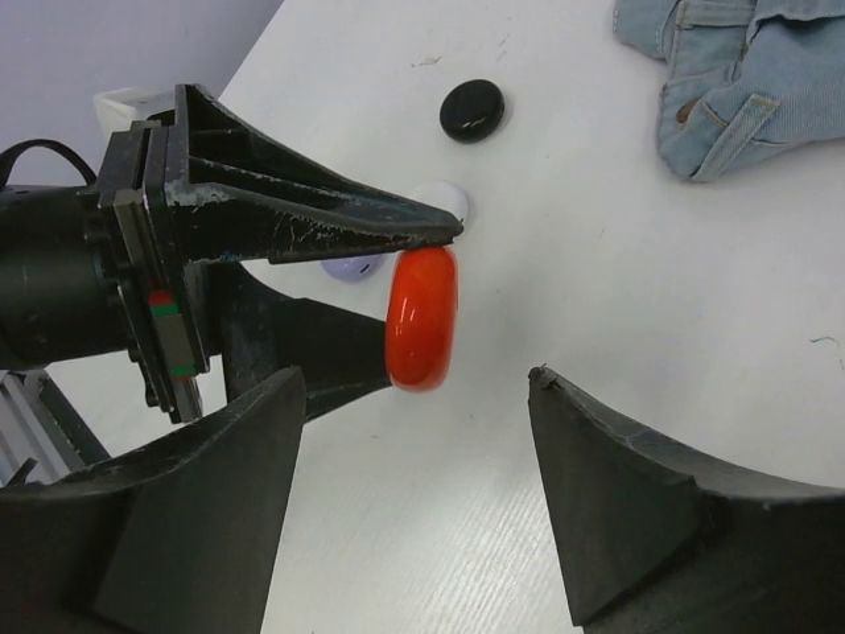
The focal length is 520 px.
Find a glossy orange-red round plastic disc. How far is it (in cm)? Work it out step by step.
Pixel: (424, 293)
Edges: (411, 390), (430, 249)
Apparent size = √((430 - 411)² + (390 - 249)²) = 142 px
True size ≈ 4.3 cm
Depth = focal length · true size / apparent size = 520 · 4.3 / 142 = 15.7 cm
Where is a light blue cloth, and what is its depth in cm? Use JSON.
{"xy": [761, 65], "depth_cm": 24.2}
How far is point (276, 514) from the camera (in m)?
0.114
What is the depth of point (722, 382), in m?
0.251
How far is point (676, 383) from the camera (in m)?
0.261
